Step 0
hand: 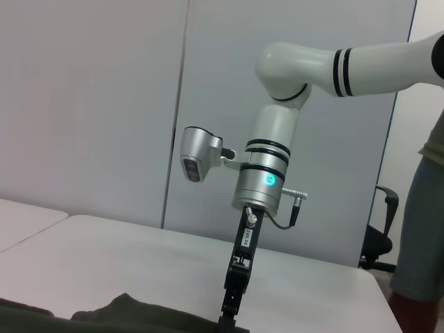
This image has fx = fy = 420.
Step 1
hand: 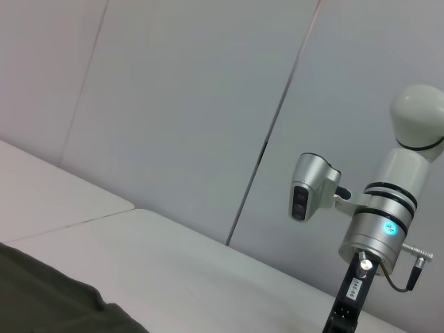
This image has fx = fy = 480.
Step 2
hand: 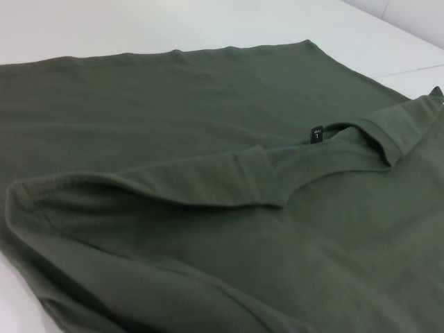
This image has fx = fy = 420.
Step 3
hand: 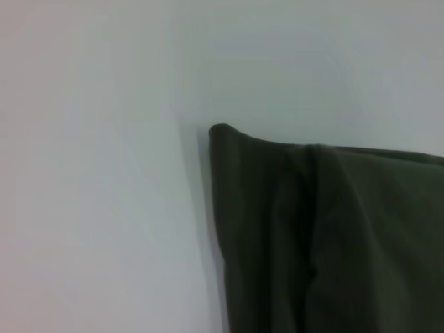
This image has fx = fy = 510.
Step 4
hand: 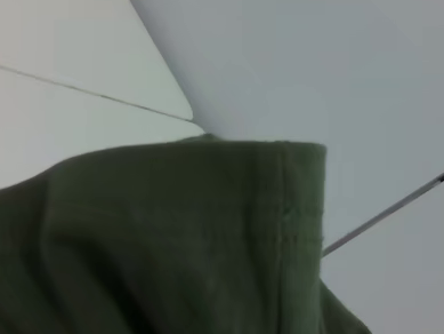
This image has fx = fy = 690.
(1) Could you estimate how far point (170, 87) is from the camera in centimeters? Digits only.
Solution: 72.2
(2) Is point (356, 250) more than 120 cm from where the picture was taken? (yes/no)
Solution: no
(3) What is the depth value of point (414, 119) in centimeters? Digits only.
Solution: 65.7
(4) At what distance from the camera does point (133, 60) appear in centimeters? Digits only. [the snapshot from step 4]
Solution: 68.2
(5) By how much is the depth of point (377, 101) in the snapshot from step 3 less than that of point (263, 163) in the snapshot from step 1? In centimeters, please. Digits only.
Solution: 55.0
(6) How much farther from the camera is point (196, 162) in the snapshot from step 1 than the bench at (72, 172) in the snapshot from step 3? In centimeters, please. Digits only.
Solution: 69.3
